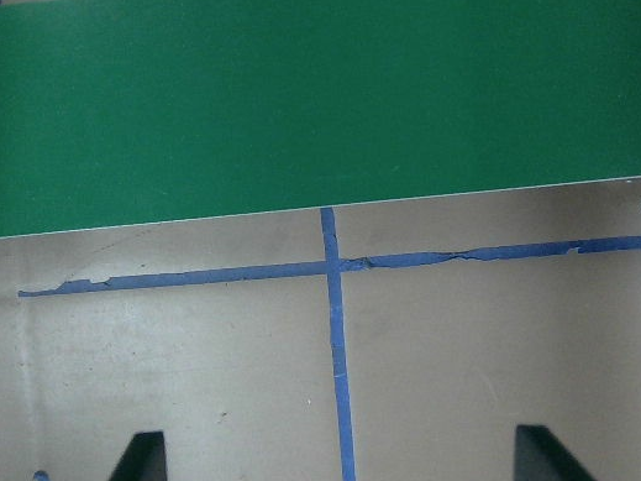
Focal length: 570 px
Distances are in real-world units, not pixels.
Pixel [114, 275] and pixel [22, 411] are 0.136 m apart.
Judging by eye, pixel [22, 411] is 0.454 m from the camera.
From pixel [569, 172] to pixel [142, 48] it is 0.279 m.
The depth of pixel [114, 275] is 0.444 m.
The distance from the camera to pixel [569, 172] comes out to 0.360 m.
